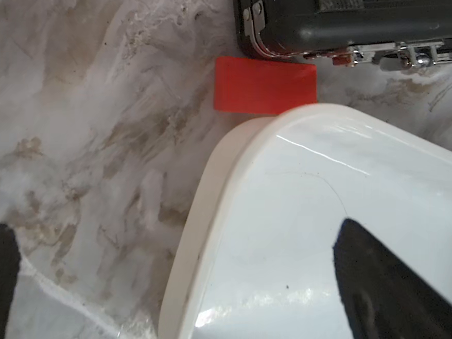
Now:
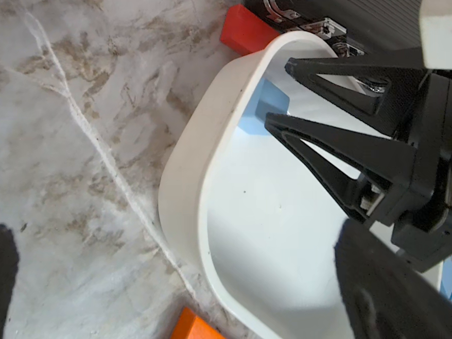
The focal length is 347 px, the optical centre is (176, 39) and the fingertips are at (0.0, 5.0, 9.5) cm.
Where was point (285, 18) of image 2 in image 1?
[293, 56]
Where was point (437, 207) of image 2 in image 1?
out of view
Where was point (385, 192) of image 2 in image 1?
out of view
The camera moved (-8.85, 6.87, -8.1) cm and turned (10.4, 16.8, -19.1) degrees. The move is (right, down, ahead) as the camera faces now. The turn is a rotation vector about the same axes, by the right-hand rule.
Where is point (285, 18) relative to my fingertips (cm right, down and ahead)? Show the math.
In image 1: (293, 56)
Lens distortion: small
Without the rotation = (293, 56) rotated by (-10.4, -16.8, 19.1) degrees = (169, 138)
Disparity in y = 138 - 18 = 120 px
Pixels from centre = 138 - 39 = 99 px
Depth = (focal length * move down - pixels from centre * move ahead) / disparity = (347 * 6.87 - 99 * (-8.1)) / 120 = (2383.89 - (-801.9)) / 120 = 3185.79 / 120 = 26.5 cm
Right of the camera = (x - centre x) * depth / focal length = (285 - 176) * 26.5 / 347 = 8.3 cm
Down from the camera = (y - centre y) * depth / focal length = (18 - 39) * 26.5 / 347 = -1.6 cm
Offset = (right, down, depth) - fingertips = (8.3, -1.6, 26.5) - (0.0, 5.0, 9.5) = (8.3, -6.6, 17.0) cm
If I closed now, would that point be between the fingertips? no
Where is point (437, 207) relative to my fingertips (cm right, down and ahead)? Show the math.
In image 1: out of view, so can't triangulate
Estimated depth ≈ 15.8 cm
Right of the camera ≈ 12.0 cm
Down from the camera ≈ 7.2 cm
Offset = (right, down, depth) - fingertips = (12.0, 7.2, 15.8) - (0.0, 5.0, 9.5) = (12.0, 2.2, 6.3) cm
If I closed now, would that point be between the fingertips? no
